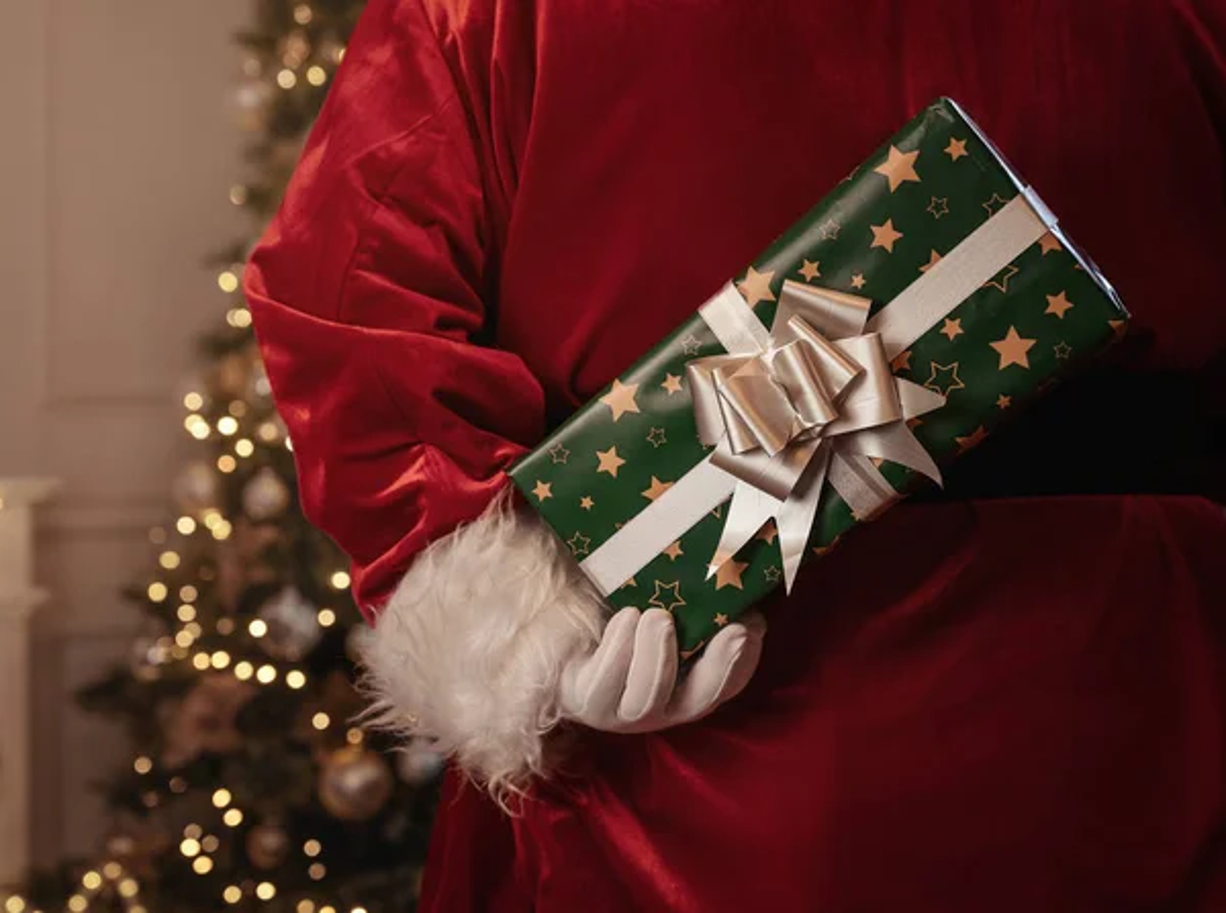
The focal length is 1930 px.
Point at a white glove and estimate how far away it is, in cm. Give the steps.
Location: (652, 675)
Endpoints: (558, 695), (761, 650)
Size in pixels = sqrt((761 - 558)^2 + (695 - 650)^2) = 208 px
Physical size ≈ 10.1 cm
Depth = focal length * physical size / size in pixels = 1930 * 10.1 / 208 = 93.7 cm
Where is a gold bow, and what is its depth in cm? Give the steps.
Location: (802, 415)
Endpoints: (789, 587), (810, 289)
Size in pixels = sqrt((810 - 789)^2 + (587 - 289)^2) = 299 px
Physical size ≈ 14.3 cm
Depth = focal length * physical size / size in pixels = 1930 * 14.3 / 299 = 92.3 cm
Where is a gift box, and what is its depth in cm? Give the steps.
Location: (824, 380)
Endpoints: (585, 564), (1045, 209)
Size in pixels = sqrt((1045 - 585)^2 + (564 - 209)^2) = 581 px
Physical size ≈ 27.8 cm
Depth = focal length * physical size / size in pixels = 1930 * 27.8 / 581 = 92.3 cm
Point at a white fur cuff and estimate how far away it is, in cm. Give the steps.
Location: (485, 644)
Endpoints: (450, 754), (524, 511)
Size in pixels = sqrt((524 - 450)^2 + (754 - 511)^2) = 254 px
Physical size ≈ 12.8 cm
Depth = focal length * physical size / size in pixels = 1930 * 12.8 / 254 = 97.3 cm
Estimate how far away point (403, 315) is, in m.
1.00
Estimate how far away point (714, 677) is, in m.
0.94
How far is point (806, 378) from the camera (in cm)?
91.4
